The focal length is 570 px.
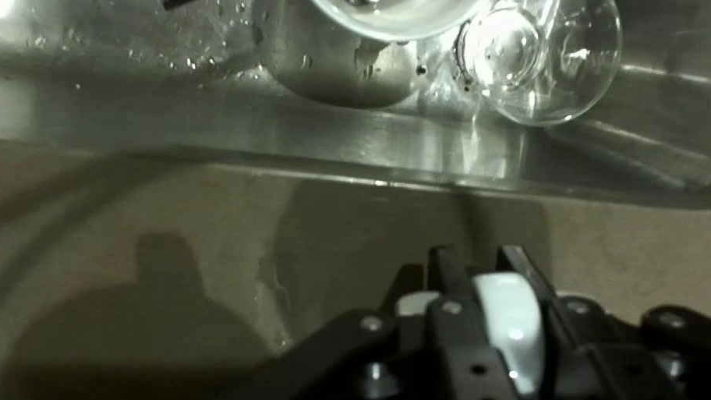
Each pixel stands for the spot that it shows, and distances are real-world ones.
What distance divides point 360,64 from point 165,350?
0.715 feet

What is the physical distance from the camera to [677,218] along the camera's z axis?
0.191 metres

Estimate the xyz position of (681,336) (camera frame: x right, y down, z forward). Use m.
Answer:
(0.065, 0.027, 0.111)

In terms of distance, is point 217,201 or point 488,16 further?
point 488,16

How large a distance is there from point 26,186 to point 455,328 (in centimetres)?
13.2

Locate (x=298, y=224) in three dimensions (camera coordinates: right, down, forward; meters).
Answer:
(-0.018, 0.008, 0.181)

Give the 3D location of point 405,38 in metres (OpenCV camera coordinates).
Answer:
(0.023, -0.075, 0.271)

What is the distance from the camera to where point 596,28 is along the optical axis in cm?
29.0

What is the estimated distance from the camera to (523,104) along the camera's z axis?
340 millimetres

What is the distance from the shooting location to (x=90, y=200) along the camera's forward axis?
0.571ft

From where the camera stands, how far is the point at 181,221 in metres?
0.178

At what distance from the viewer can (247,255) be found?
0.597 ft

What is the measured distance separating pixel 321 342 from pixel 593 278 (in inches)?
4.75

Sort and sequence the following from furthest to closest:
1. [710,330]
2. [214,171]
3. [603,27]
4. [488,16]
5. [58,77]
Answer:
[488,16] > [58,77] > [603,27] > [214,171] > [710,330]

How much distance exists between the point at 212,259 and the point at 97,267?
0.035 meters

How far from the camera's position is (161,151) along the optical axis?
0.176 metres

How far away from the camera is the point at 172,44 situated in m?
0.340

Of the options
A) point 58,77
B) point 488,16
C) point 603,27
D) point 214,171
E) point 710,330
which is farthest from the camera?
point 488,16

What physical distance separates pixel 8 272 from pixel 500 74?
281 millimetres

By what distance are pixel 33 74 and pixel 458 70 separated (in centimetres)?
24.0

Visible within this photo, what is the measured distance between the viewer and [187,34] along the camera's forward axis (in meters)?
0.341

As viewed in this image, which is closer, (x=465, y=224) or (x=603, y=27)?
(x=465, y=224)

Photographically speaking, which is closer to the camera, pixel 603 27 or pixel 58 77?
pixel 603 27
